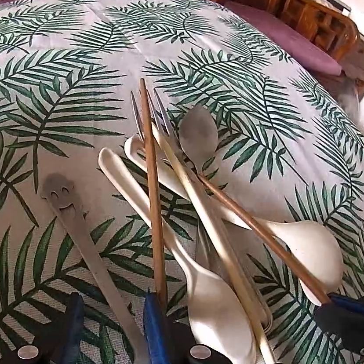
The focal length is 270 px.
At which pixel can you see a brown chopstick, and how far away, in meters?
(153, 198), 0.143 meters

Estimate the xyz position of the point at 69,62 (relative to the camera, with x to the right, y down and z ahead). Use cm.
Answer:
(-10.1, -12.4, 23.2)

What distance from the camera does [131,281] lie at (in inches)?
4.97

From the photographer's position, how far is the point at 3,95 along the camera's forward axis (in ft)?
0.598

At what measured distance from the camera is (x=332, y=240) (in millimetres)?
155

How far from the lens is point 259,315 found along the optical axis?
0.130m

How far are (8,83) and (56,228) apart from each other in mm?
158

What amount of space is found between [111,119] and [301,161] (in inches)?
6.49

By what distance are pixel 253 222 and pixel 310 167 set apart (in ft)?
0.363

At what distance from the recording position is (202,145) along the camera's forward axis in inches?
7.57

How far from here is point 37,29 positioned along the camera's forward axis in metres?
0.273

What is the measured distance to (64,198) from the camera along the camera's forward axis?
5.65 inches

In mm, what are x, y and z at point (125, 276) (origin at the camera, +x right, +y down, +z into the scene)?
(-27, 47, 127)

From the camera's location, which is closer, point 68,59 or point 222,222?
point 222,222

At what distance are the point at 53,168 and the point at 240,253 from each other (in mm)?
125

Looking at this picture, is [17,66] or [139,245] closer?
[139,245]

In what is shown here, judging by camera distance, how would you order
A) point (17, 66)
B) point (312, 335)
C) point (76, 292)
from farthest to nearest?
point (17, 66), point (312, 335), point (76, 292)

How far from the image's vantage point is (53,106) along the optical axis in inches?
7.37
